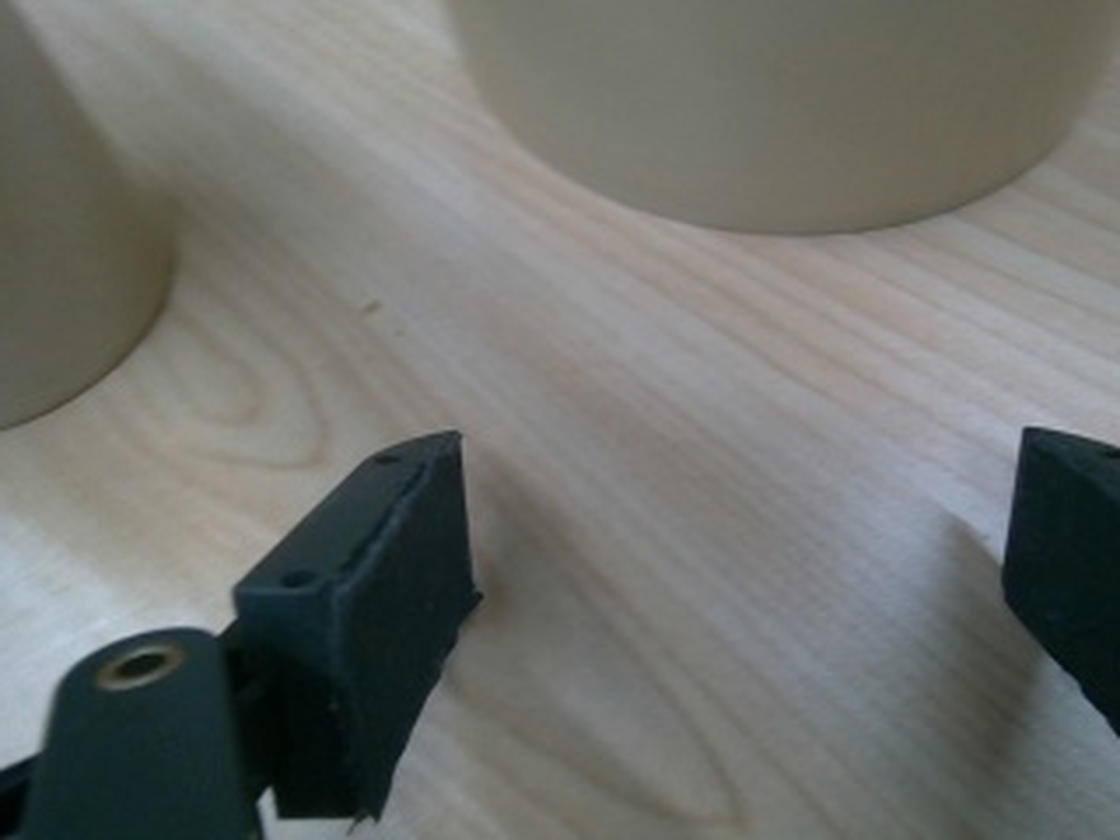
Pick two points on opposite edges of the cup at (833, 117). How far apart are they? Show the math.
True size ≈ 10.1 cm
Opposite edges: (502, 117), (1072, 117)
Apparent size = 1072 − 502 = 570 px
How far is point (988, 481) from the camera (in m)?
0.110
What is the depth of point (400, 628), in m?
0.064
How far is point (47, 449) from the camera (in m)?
0.113
